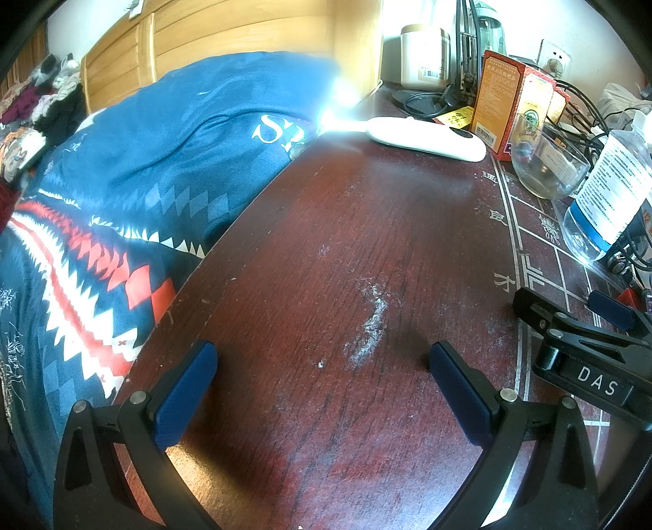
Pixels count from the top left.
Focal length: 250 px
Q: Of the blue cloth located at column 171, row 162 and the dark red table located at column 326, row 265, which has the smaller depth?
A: the dark red table
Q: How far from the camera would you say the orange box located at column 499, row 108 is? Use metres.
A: 0.22 metres
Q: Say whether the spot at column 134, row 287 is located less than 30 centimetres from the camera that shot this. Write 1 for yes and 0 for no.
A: 1
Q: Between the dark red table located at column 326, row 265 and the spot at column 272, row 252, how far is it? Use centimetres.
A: 3 centimetres
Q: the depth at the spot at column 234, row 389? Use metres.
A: 0.11 metres
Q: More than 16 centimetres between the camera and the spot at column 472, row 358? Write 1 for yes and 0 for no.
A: 0
